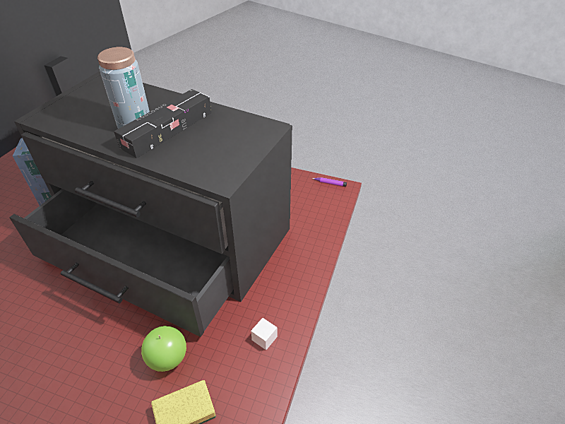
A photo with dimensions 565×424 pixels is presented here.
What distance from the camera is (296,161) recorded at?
2398 millimetres

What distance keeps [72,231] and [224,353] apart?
1.614 feet

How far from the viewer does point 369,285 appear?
5.930ft

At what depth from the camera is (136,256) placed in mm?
972

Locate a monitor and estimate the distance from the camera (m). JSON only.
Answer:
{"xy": [50, 52], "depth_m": 1.073}

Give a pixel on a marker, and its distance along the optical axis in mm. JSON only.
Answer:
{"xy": [331, 181], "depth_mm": 1170}

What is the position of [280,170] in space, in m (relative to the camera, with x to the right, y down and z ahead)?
(-0.004, -0.083, 0.872)

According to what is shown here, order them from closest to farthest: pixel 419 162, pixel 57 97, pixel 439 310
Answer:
pixel 57 97, pixel 439 310, pixel 419 162

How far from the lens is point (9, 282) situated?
3.093 ft

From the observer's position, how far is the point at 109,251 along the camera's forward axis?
982mm

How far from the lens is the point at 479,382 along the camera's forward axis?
4.968 feet

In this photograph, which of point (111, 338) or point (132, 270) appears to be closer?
point (132, 270)

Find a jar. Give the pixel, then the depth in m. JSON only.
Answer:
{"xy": [123, 84], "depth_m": 0.752}

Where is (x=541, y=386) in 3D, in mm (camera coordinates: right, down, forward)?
(902, 609, 1505)

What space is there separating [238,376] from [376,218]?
142.1 cm

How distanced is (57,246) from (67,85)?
47.7cm

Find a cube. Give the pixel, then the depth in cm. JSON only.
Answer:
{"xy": [264, 333], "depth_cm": 81.8}

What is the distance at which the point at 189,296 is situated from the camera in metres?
0.754

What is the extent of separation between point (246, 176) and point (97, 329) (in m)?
0.445

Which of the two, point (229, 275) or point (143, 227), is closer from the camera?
point (229, 275)

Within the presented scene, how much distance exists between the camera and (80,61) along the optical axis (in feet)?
3.823
